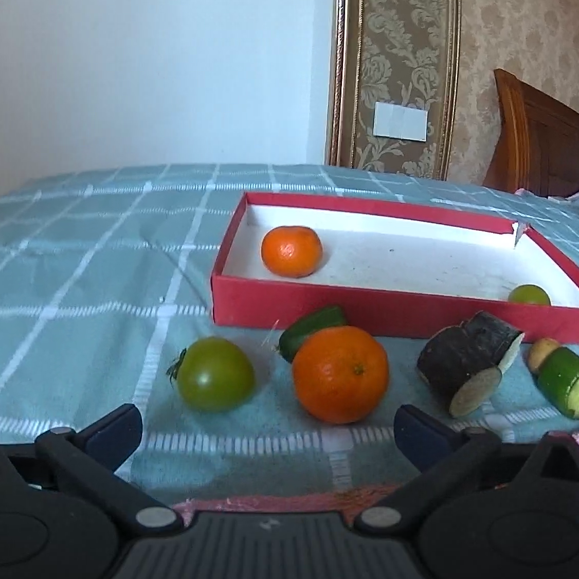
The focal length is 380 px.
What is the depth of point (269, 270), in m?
0.28
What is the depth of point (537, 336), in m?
0.22
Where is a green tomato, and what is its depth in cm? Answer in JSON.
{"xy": [215, 377], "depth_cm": 15.7}
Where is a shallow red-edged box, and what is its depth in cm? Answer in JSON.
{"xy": [406, 270], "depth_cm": 30.3}
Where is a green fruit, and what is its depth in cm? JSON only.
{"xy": [526, 293], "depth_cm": 22.5}
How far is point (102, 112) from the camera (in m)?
0.71
